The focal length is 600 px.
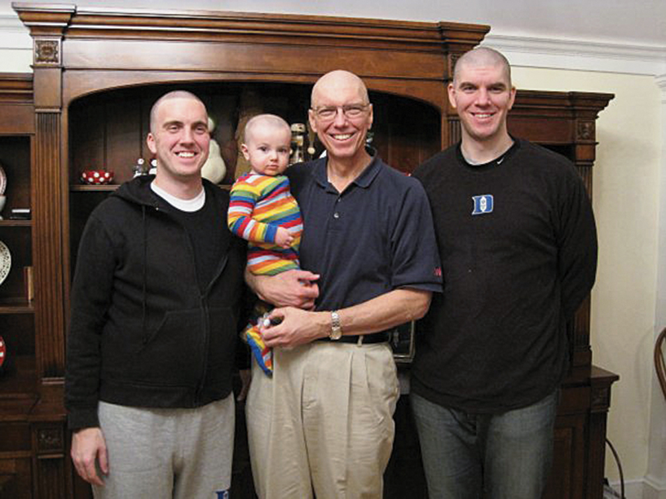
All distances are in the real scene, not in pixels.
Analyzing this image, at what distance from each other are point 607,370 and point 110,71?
8.69ft

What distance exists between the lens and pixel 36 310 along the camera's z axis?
2.10m

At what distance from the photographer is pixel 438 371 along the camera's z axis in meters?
1.69

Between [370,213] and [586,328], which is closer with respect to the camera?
[370,213]

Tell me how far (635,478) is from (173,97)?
292 centimetres

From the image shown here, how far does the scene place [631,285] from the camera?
9.90ft

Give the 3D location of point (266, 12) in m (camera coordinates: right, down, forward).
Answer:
(-0.27, -0.98, 2.47)

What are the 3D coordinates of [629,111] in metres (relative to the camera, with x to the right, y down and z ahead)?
(1.46, -0.68, 2.95)

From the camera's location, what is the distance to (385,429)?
1597 millimetres

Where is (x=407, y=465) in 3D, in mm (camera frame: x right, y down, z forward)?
(298, 871, 2416)

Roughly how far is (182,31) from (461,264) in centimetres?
128

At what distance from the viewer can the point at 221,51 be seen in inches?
84.2

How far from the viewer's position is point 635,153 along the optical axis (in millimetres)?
2963

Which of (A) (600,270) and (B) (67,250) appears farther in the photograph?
(A) (600,270)

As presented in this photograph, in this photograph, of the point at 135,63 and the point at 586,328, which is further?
the point at 586,328

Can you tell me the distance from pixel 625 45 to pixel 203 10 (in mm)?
2008

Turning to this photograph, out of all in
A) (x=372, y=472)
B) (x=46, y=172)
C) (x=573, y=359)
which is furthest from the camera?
(x=573, y=359)

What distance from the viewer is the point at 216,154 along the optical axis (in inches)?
96.0

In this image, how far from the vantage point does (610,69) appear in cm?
293

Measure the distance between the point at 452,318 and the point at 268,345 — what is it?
0.51 metres

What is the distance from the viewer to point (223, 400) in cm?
161

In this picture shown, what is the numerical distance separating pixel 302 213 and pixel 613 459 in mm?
2366

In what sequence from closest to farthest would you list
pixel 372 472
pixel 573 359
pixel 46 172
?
pixel 372 472 → pixel 46 172 → pixel 573 359
